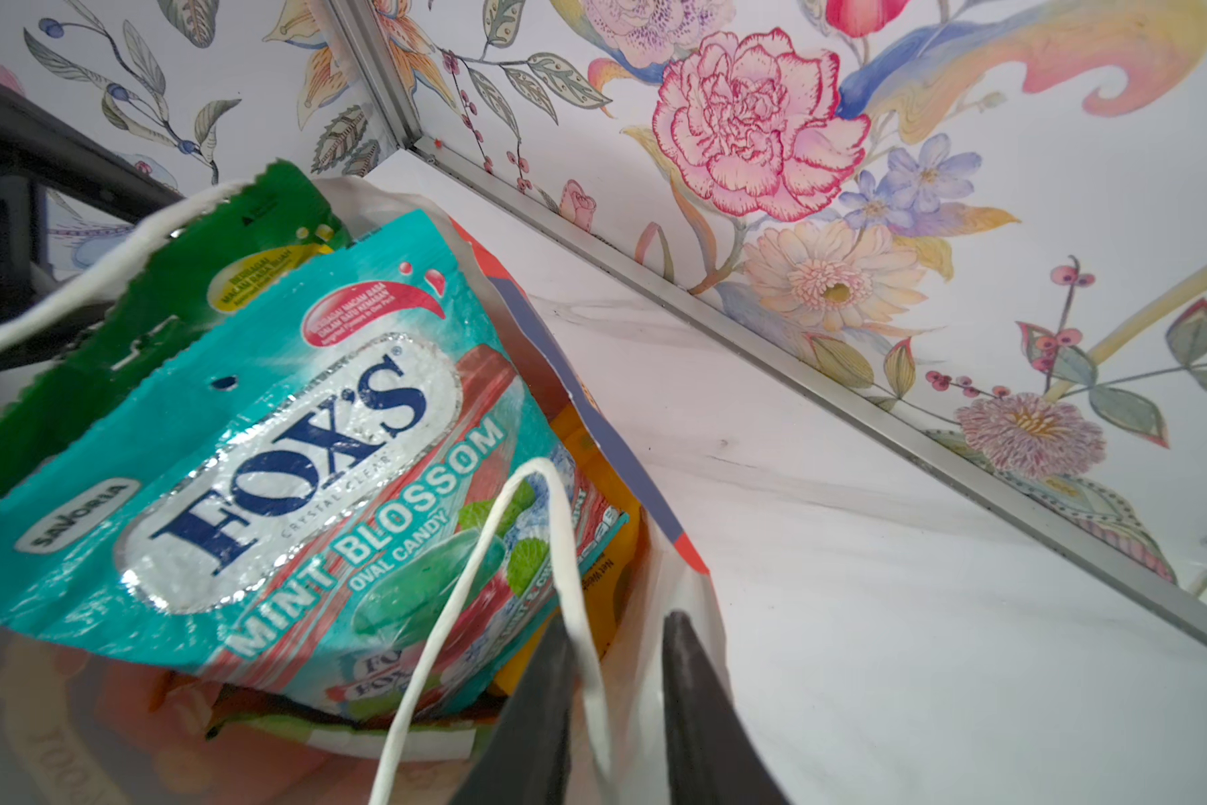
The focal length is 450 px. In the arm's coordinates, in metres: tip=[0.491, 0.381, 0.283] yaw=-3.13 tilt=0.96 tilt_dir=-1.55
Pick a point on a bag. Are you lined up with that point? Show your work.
Bag: pixel (216, 769)
Spot straight below the gripper: (611, 640)
Gap right in the picture ~ -0.143 m
Gap up in the picture ~ -0.038 m
Picture right, in the arm's axes = (cos(yaw), sin(yaw)) = (cos(-3.13), sin(-3.13)) = (-1.000, -0.012)
Picture up, in the arm's axes = (-sin(yaw), cos(yaw)) = (0.012, -1.000)
Move = gap right * picture right + gap up * picture up = -0.143 * (-1.000, -0.012) + (-0.038) * (0.012, -1.000) = (0.143, 0.040) m
Target = tip + move = (0.491, 0.381) + (0.143, 0.040) = (0.634, 0.421) m
Length of the move = sqrt(0.143**2 + 0.040**2) = 0.148 m
Lined up (within 0.02 m)? 0.148 >= 0.02, so no
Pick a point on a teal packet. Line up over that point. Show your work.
Teal packet: pixel (243, 538)
Spot straight below the gripper: (611, 640)
Gap right in the picture ~ -0.100 m
Gap up in the picture ~ 0.023 m
Picture right, in the arm's axes = (cos(yaw), sin(yaw)) = (cos(-3.13), sin(-3.13)) = (-1.000, -0.012)
Picture up, in the arm's axes = (-sin(yaw), cos(yaw)) = (0.012, -1.000)
Move = gap right * picture right + gap up * picture up = -0.100 * (-1.000, -0.012) + 0.023 * (0.012, -1.000) = (0.100, -0.022) m
Target = tip + move = (0.491, 0.381) + (0.100, -0.022) = (0.591, 0.359) m
Length of the move = sqrt(0.100**2 + (-0.022)**2) = 0.102 m
Lined up before moving (within 0.02 m)? 0.102 >= 0.02, so no
